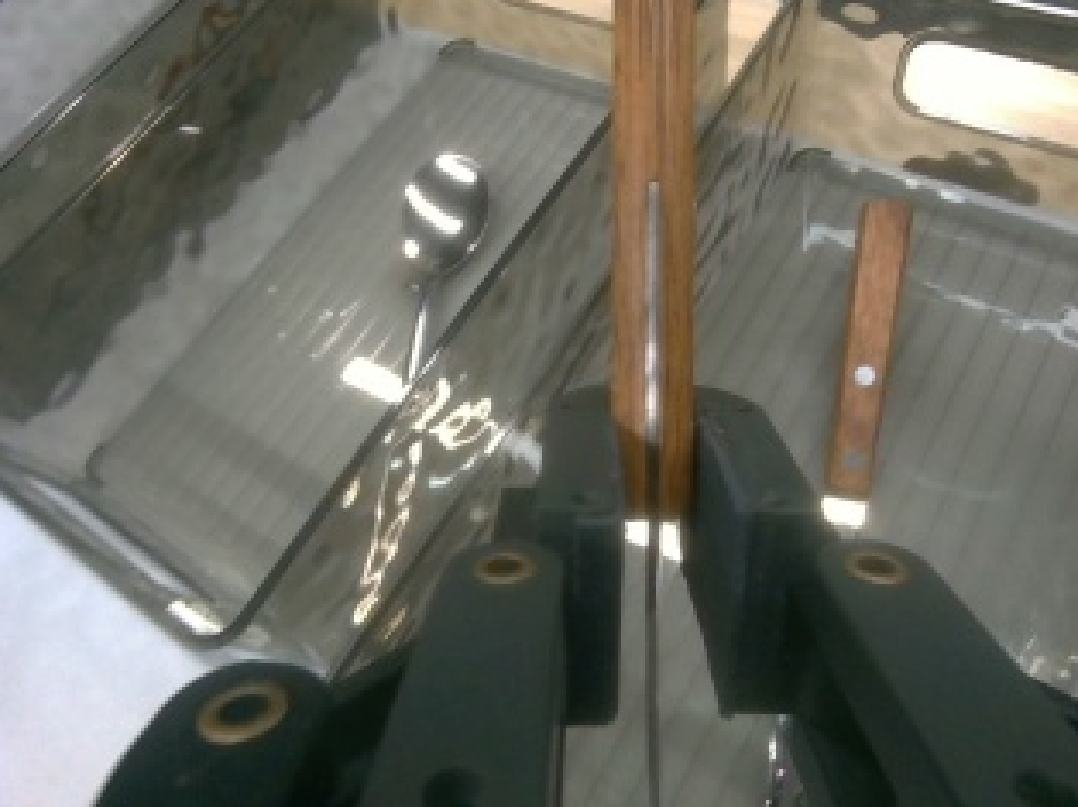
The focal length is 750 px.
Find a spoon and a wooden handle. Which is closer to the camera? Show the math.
Spoon: at (444, 197), depth: about 28.9 cm
Wooden handle: at (884, 228), depth: about 24.0 cm
Depths: 24.0 < 28.9
Closer: wooden handle
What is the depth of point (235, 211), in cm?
30.0
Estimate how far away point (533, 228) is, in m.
0.208
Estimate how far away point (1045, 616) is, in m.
0.210
